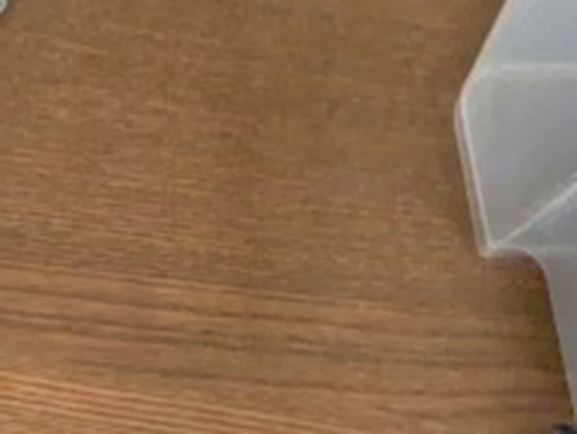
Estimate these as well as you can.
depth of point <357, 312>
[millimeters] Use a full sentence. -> From the lens, point <357, 312> is about 336 mm away.
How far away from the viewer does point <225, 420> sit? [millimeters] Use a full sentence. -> From where the picture was taken, point <225, 420> is about 314 mm away.
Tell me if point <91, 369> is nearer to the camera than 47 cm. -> Yes.
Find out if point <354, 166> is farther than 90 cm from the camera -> No.
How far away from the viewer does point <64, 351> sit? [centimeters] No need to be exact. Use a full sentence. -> The camera is separated from point <64, 351> by 31 cm.
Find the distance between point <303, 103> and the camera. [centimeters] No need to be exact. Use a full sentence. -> In this image, the depth of point <303, 103> is roughly 36 cm.
